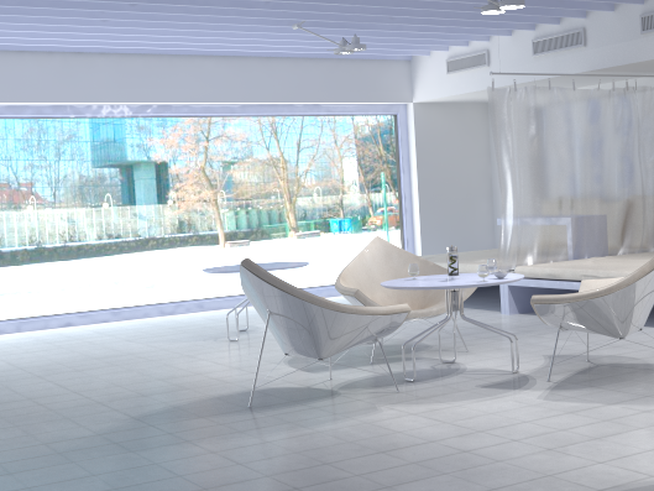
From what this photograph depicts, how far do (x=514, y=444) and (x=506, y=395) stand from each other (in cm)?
107

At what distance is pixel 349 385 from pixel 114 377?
1.68 metres

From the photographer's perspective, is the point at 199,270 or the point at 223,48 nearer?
the point at 223,48

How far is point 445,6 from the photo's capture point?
28.0 feet

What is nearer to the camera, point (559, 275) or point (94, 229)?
point (559, 275)

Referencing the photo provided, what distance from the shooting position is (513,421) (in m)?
4.85

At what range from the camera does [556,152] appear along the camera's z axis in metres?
9.12

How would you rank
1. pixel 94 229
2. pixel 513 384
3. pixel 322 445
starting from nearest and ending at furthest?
1. pixel 322 445
2. pixel 513 384
3. pixel 94 229

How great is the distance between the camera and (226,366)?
711 cm

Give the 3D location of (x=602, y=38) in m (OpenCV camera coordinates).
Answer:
(2.32, -1.75, 9.06)

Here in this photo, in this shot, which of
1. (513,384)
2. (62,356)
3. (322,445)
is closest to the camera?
(322,445)

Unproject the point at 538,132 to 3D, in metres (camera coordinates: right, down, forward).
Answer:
(1.75, -0.93, 8.96)

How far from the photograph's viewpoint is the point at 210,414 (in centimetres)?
554

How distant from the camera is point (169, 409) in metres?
5.76

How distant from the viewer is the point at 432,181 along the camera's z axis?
11.9 meters

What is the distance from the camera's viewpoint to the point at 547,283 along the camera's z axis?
27.4 feet

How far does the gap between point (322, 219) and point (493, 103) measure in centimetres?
473

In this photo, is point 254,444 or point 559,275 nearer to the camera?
point 254,444

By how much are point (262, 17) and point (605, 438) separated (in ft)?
17.0

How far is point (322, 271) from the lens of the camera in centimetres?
1326

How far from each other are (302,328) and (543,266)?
3433 millimetres

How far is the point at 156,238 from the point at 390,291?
18.0ft

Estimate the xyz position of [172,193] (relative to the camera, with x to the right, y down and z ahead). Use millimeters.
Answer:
(-1692, -576, 12380)
